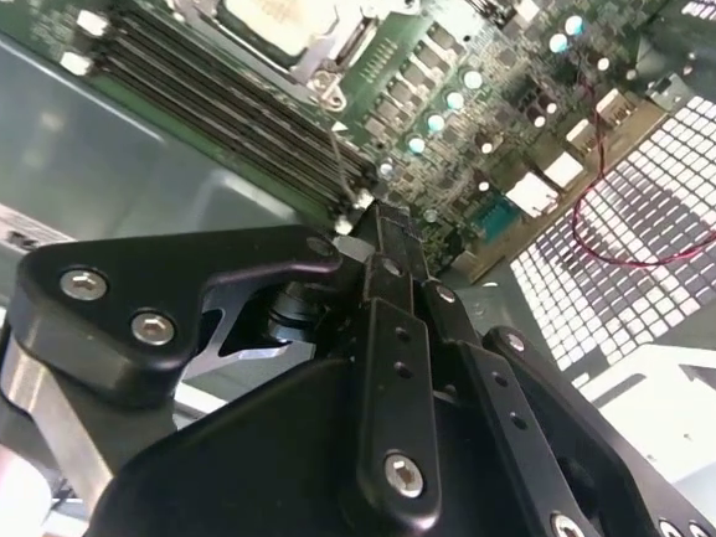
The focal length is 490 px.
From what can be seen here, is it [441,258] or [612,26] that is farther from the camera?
[441,258]

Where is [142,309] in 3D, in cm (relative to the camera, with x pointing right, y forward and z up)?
(-3.3, 7.4, -0.6)

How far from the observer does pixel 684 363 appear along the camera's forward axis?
15.4 cm

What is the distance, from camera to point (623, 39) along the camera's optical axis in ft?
0.762

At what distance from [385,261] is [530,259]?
14.8 cm

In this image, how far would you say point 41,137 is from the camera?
19.6cm

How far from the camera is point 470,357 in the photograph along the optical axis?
0.099 m

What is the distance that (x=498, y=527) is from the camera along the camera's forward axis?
70mm

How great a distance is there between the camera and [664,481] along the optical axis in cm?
9.3

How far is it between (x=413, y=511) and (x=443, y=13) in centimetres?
22.2

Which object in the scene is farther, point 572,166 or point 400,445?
point 572,166

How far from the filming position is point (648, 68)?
234 millimetres

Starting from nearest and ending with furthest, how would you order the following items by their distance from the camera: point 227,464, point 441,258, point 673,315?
point 227,464, point 673,315, point 441,258

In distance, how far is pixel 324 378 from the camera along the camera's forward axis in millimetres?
86

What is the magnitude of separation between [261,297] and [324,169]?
167 mm

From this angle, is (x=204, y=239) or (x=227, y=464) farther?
(x=204, y=239)

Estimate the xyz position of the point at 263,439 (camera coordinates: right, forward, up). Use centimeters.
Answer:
(-1.3, 6.9, -2.4)

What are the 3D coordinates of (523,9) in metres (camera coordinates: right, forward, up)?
(0.071, 0.207, 0.111)

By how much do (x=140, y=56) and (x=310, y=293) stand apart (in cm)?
18.3

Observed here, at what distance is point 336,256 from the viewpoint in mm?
116

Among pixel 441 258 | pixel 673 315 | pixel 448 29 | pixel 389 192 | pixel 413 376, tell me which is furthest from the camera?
pixel 441 258

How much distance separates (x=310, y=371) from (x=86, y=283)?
0.038 m

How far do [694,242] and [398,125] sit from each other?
142 mm
